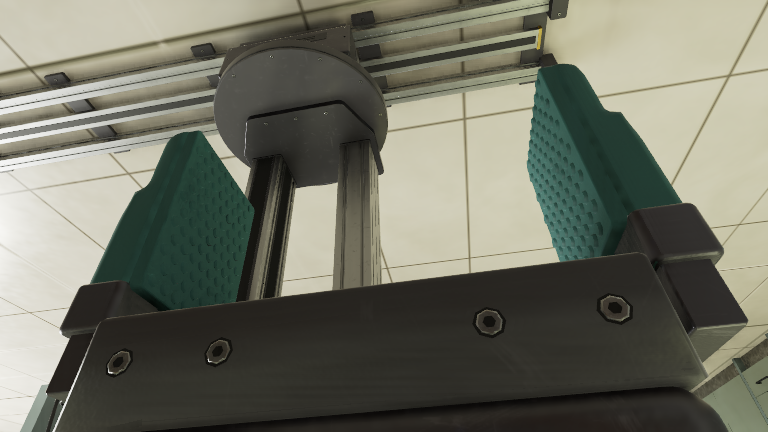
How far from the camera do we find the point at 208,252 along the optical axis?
0.116 m

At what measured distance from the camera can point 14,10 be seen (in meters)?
1.046

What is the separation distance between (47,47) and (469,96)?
1.187 m

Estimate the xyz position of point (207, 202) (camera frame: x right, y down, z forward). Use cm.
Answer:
(-5.1, -0.4, 11.9)

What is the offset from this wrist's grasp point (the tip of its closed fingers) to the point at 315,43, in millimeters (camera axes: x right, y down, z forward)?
(-148, -361, 791)

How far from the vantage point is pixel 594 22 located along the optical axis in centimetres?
112.0

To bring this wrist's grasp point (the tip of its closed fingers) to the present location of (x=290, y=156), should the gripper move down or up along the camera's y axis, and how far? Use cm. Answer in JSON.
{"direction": "up", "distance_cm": 13.9}

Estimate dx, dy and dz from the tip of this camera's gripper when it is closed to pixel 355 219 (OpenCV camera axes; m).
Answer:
(-0.060, 0.028, 0.792)

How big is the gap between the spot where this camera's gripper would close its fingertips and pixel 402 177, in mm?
1438

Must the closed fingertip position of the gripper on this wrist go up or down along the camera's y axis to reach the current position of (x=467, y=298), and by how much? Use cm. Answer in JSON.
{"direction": "down", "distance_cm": 3.4}

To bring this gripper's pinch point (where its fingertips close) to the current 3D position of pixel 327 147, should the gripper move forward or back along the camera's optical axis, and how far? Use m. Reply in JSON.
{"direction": "forward", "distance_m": 0.966}

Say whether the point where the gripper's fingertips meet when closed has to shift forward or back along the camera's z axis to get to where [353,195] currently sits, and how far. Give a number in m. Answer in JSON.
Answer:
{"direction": "forward", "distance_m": 0.838}

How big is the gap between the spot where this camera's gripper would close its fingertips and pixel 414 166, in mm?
1402

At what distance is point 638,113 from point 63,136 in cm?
188.0

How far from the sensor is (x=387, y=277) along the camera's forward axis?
6.974ft

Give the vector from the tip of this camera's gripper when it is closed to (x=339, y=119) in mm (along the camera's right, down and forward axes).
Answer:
(-107, -217, 897)

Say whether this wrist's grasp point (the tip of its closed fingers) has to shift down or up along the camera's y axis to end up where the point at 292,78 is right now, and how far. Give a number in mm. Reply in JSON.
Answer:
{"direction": "up", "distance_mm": 294}

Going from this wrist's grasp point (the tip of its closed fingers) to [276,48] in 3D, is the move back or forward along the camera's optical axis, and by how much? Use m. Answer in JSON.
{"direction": "forward", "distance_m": 0.772}

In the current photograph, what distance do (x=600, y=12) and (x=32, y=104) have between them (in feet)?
5.296

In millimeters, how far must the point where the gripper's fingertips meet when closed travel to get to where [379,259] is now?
837
